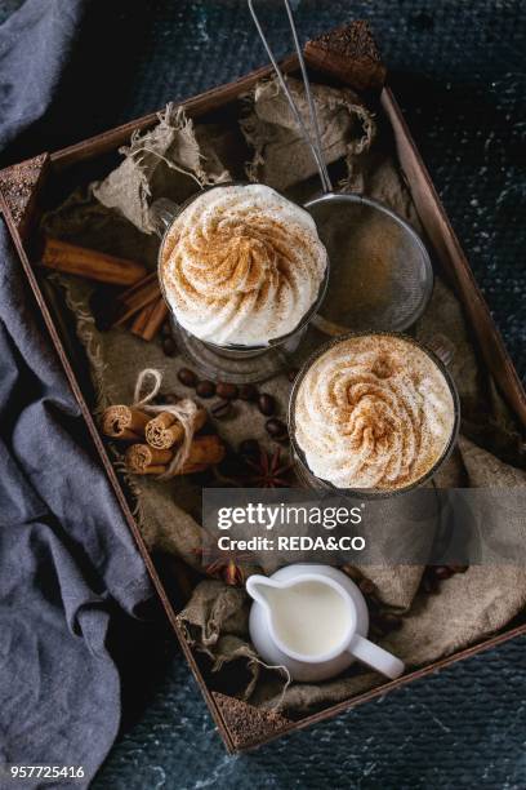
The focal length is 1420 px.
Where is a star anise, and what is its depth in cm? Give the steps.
Position in the image: (270, 471)
Edge pixels: (246, 464), (289, 475)
Size in pixels = sqrt((289 - 246)^2 + (475 - 464)^2) = 44 px
Physical size ≈ 2.5 cm
Depth = focal length * physical size / size in pixels = 1420 * 2.5 / 44 = 80.7 cm
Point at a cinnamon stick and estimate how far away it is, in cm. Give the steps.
Position in the image: (90, 263)
Edge pixels: (44, 251), (142, 276)
Size in pixels = sqrt((142 - 44)^2 + (276 - 251)^2) = 101 px
Physical size ≈ 5.6 cm
Depth = focal length * physical size / size in pixels = 1420 * 5.6 / 101 = 78.7 cm
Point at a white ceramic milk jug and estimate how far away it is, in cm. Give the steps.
Position in the image: (313, 624)
Edge pixels: (246, 586), (402, 671)
Size in pixels = sqrt((402 - 246)^2 + (671 - 586)^2) = 178 px
Physical size ≈ 9.3 cm
Depth = focal length * physical size / size in pixels = 1420 * 9.3 / 178 = 74.2 cm
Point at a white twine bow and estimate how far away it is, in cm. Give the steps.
Position in the image: (174, 409)
Edge pixels: (146, 368), (186, 461)
Size in pixels = sqrt((186 - 146)^2 + (461 - 368)^2) = 101 px
Physical size ≈ 5.5 cm
Depth = focal length * physical size / size in pixels = 1420 * 5.5 / 101 = 77.3 cm
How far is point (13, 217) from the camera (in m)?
0.750
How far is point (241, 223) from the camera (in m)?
0.718
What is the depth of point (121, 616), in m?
0.795
